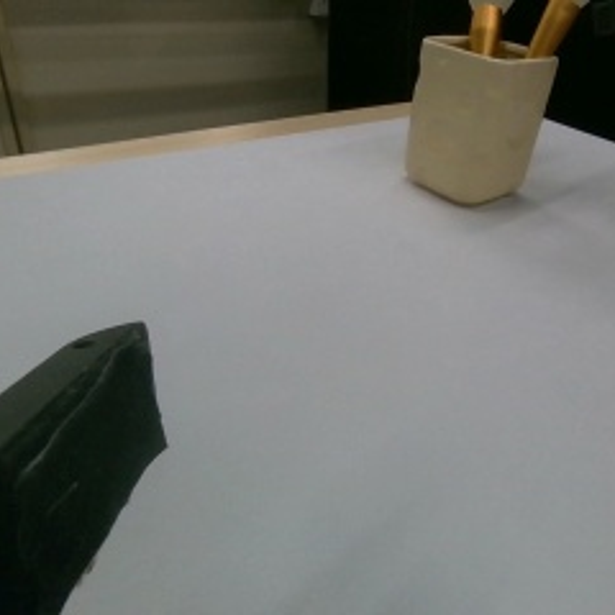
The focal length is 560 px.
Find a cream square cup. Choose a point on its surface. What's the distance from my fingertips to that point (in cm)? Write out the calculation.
Where the fingertips would meet: pixel (404, 344), depth ≈ 11.4 cm
Cream square cup: pixel (477, 119), depth ≈ 39.1 cm
Forward = object depth - fingertip depth = 39.1 - 11.4 = 27.7 cm
Right of the fingertips ≈ 7.6 cm
Down from the fingertips ≈ -14.1 cm
Straight-line distance = √(forward² + right² + down²) = √(27.7² + 7.6² + (-14.1)²) = 32.0 cm
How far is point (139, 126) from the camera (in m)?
1.559
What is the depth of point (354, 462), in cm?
21.8
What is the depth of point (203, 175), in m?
0.433
